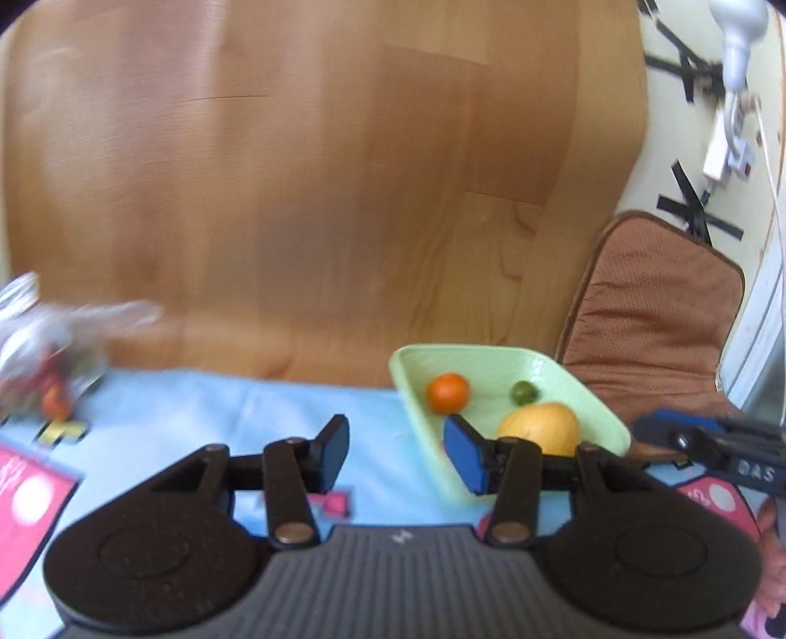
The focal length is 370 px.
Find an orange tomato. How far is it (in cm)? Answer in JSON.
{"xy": [448, 391], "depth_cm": 31.8}
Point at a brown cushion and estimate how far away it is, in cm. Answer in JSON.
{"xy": [656, 304], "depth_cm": 38.3}
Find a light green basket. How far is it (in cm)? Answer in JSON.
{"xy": [492, 369], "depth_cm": 36.6}
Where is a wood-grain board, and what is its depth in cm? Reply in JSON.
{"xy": [328, 185], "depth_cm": 29.6}
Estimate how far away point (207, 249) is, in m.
0.32
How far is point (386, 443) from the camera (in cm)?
28.9
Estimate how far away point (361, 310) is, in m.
0.37
